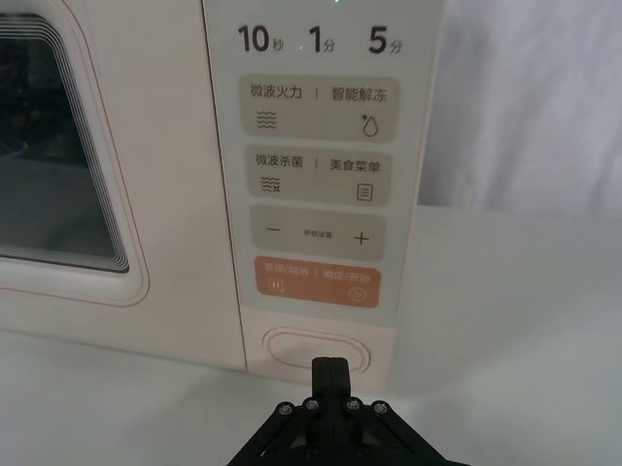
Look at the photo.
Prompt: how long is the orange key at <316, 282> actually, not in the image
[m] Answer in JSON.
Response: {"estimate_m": 0.059}

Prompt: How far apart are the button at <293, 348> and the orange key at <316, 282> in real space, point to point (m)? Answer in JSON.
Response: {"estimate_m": 0.049}

